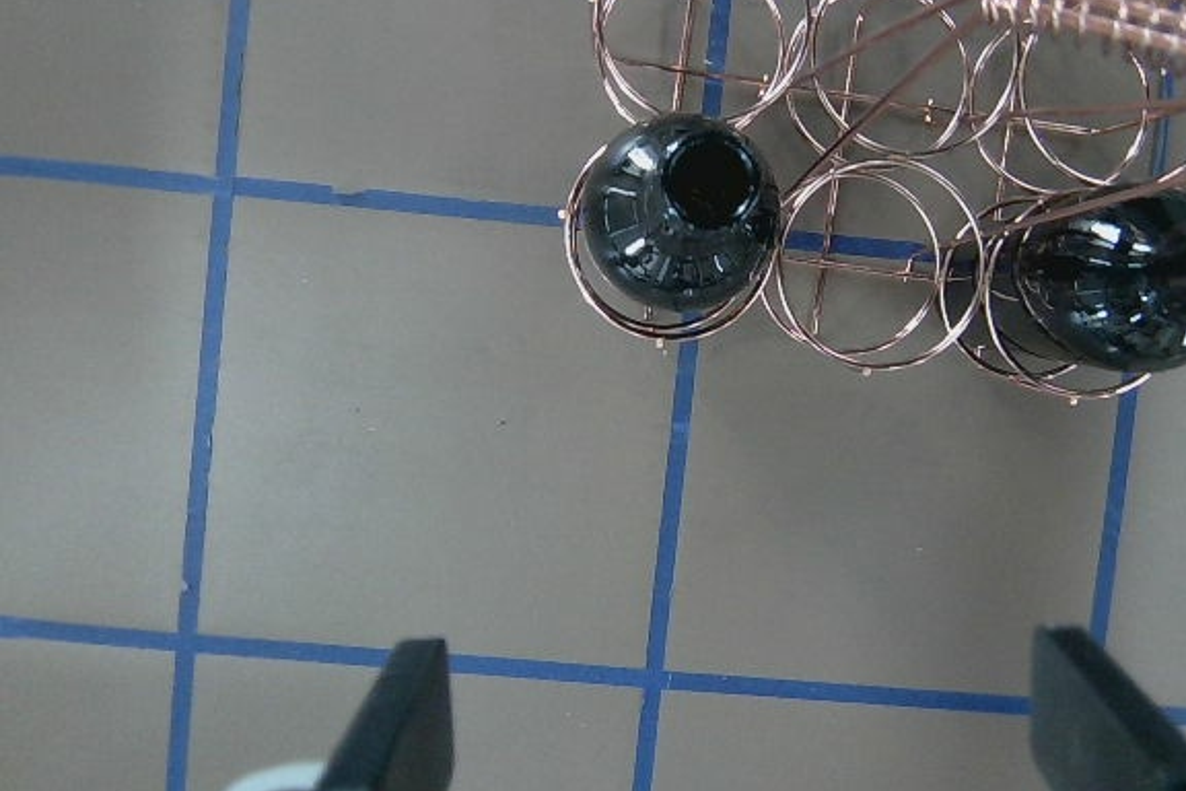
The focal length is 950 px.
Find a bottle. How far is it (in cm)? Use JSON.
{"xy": [680, 196], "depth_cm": 24.1}
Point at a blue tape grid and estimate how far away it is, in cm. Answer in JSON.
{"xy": [680, 680], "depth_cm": 50.6}
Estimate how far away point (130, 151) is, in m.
0.482
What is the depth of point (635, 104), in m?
0.492
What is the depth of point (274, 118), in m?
0.484
